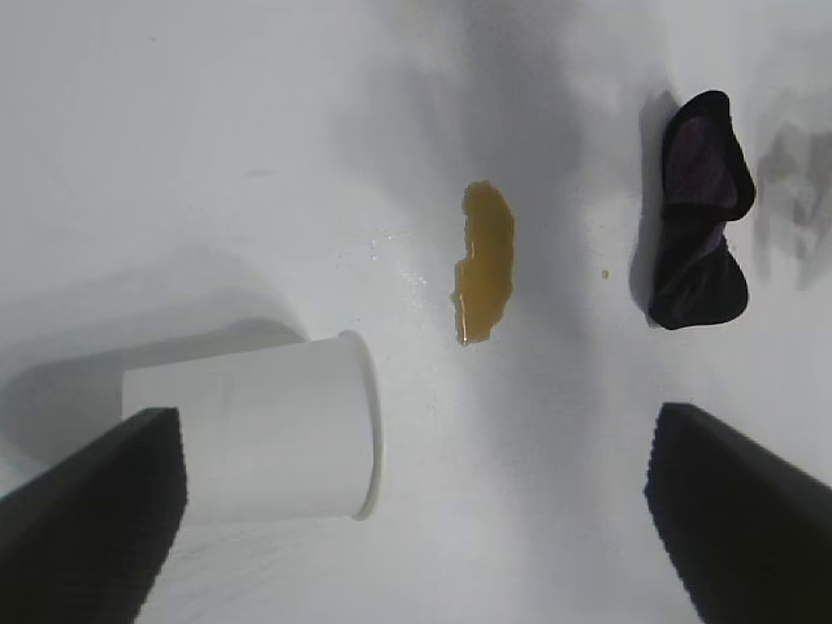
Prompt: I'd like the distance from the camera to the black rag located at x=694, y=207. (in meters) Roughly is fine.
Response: 0.34 m or so.

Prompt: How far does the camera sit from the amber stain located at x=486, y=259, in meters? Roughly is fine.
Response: Approximately 0.31 m.

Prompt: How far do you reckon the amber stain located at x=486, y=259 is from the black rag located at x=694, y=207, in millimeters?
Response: Roughly 111 mm in a straight line.

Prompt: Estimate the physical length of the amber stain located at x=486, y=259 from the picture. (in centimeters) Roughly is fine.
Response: Around 7 cm long.

